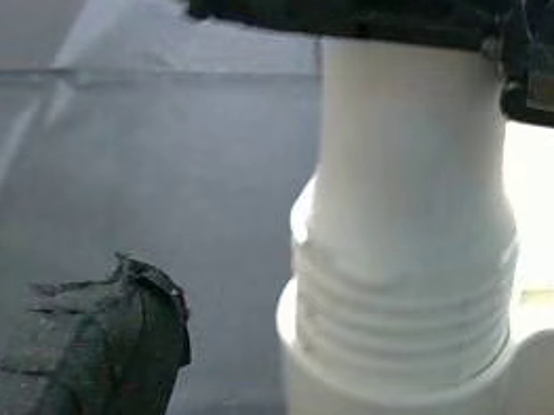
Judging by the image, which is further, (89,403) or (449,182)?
(449,182)

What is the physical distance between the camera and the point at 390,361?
173mm

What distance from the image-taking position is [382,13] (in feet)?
0.405

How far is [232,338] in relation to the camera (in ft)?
0.804

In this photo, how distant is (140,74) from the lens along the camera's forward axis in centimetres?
39.1

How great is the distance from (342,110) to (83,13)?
328mm

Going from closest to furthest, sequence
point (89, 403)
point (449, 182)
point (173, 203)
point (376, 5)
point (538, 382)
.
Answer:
1. point (89, 403)
2. point (376, 5)
3. point (449, 182)
4. point (538, 382)
5. point (173, 203)

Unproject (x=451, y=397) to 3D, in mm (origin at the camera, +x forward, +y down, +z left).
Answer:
(178, 41, -37)

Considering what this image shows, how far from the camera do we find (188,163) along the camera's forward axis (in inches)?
12.88

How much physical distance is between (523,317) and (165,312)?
0.392 feet

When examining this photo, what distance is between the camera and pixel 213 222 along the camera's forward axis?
0.968 ft

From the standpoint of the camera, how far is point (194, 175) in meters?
0.320

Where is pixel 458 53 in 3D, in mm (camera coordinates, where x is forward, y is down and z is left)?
(136, -25, -30)

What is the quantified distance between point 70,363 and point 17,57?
1.160ft

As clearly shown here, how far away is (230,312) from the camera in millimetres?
254

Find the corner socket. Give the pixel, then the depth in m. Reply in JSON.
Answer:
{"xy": [392, 405], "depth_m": 0.176}

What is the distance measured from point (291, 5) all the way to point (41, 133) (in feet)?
0.786

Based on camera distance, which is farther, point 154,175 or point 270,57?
point 270,57
